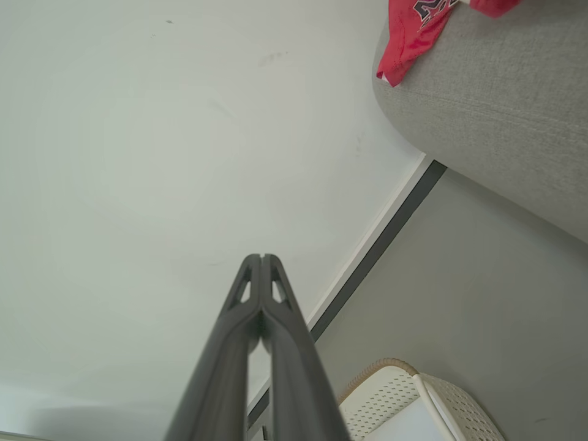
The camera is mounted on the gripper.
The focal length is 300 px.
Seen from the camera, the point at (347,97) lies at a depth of 56.5 centimetres.
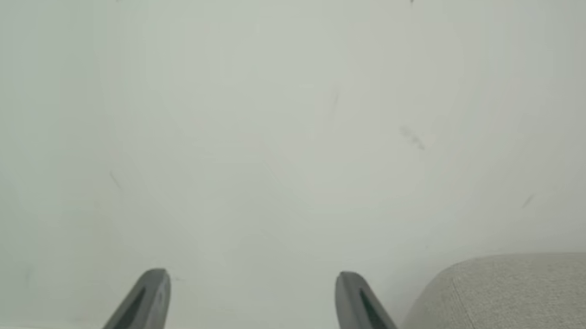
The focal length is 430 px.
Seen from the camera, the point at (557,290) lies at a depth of 38.5 centimetres.
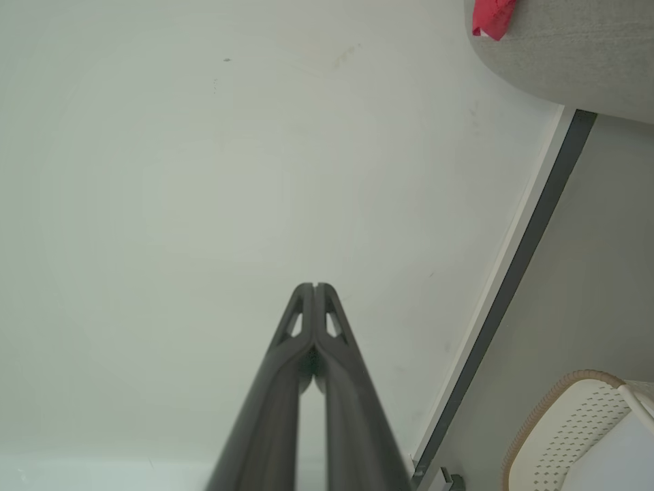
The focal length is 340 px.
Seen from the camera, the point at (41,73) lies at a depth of 46.4 centimetres.
